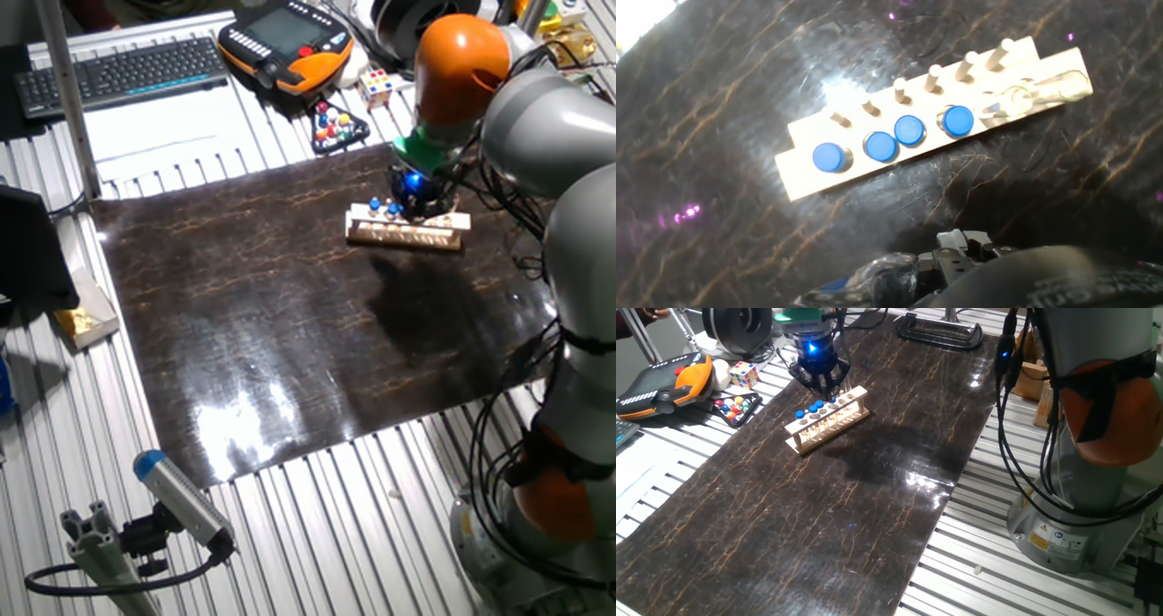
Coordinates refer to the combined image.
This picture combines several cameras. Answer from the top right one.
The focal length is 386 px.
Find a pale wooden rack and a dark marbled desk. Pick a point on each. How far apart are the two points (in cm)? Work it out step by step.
Pale wooden rack: pixel (805, 175), depth ~ 28.4 cm
Dark marbled desk: pixel (718, 94), depth ~ 36.5 cm
Gap in the image plane ~ 12.3 cm
Depth gap = 36.5 - 28.4 = 8.1 cm
Straight-line distance = sqrt(gap in the image plane**2 + depth gap**2) = sqrt(12.3**2 + 8.1**2) = 14.7 cm
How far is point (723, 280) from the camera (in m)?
0.368
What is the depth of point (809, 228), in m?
0.368
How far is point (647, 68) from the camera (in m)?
0.364
